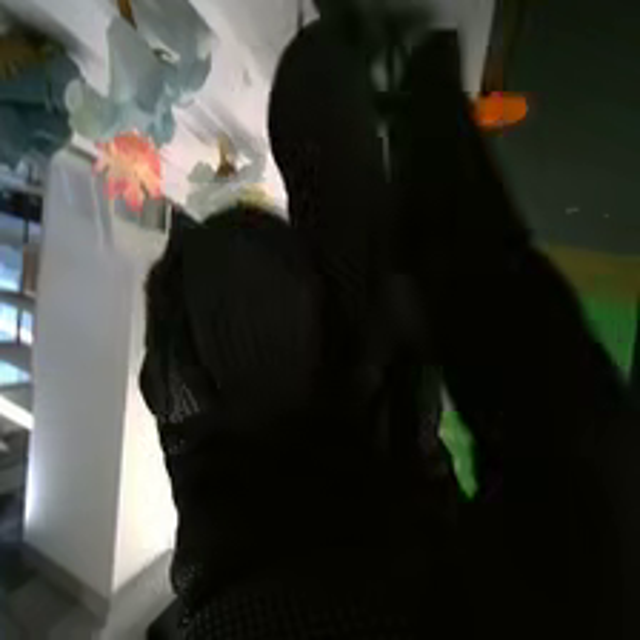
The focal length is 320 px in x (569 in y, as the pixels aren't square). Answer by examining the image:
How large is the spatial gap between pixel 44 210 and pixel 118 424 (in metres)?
1.264

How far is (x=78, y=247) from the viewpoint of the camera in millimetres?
2617

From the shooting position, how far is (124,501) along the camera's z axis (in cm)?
258.7

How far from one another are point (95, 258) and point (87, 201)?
27.5 centimetres

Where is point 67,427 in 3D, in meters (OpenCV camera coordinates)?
(-2.123, 0.511, 2.652)

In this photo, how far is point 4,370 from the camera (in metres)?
3.391

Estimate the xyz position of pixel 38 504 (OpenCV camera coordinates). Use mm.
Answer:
(-2434, 899, 2739)

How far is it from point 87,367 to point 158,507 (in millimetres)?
896

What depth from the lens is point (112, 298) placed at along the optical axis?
2.531 m

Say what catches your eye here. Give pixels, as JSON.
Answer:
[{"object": "coral flower", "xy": [132, 170]}]

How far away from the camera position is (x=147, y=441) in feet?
8.807

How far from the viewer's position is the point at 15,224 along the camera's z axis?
3.592 m

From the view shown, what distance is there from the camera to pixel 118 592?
8.664 ft

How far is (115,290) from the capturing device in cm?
252.3

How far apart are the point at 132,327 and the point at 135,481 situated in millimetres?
737
